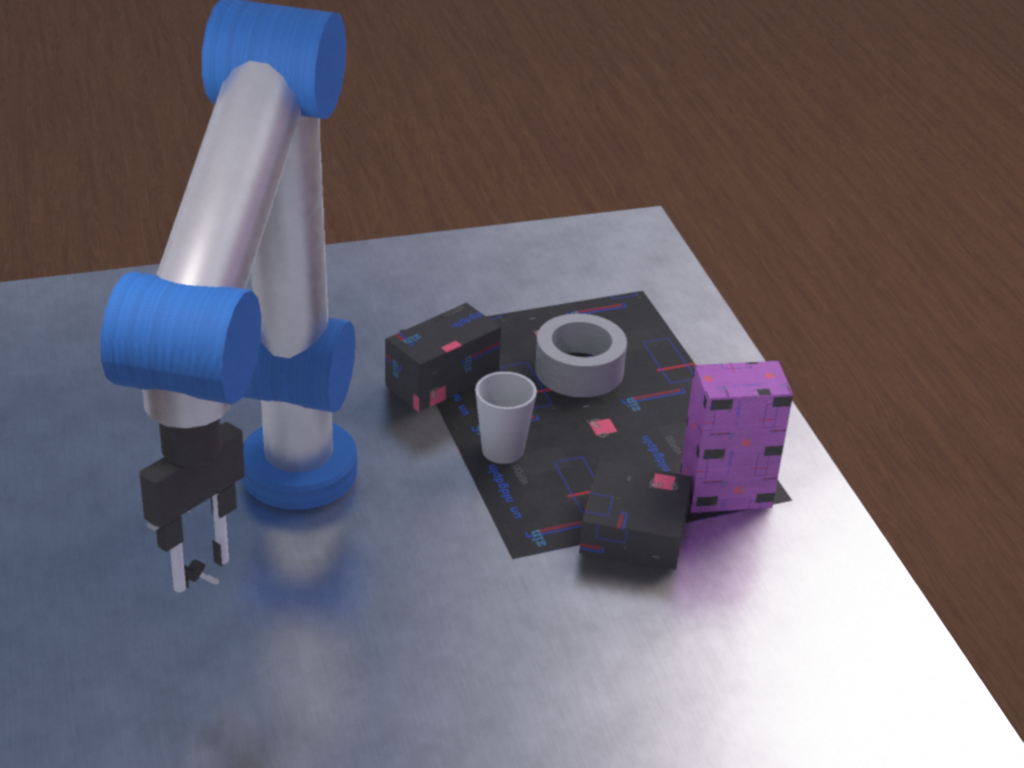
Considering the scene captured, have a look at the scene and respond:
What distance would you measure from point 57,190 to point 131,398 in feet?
6.155

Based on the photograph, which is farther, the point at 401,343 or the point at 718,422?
the point at 401,343

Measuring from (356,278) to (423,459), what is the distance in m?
0.391

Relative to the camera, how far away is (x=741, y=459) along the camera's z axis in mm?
1829

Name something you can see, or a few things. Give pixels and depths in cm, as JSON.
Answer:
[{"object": "cup", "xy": [504, 414], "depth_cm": 186.8}]

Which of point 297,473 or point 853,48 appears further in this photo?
point 853,48

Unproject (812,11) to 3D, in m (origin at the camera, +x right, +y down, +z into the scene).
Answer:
(0.854, -1.058, 4.664)

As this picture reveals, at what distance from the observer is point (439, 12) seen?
455.7cm

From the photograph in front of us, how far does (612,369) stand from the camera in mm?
2024

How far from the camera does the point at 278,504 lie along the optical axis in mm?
1840

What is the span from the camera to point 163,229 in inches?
142.17

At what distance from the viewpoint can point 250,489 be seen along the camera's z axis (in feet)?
6.085

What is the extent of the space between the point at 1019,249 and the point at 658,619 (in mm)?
2262

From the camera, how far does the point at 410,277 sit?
222.9 centimetres

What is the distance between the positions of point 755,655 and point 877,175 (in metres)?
2.448

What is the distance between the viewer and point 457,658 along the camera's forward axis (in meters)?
1.677

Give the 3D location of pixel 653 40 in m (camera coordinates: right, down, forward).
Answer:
(0.385, -0.935, 4.471)

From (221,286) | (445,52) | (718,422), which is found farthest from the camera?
(445,52)
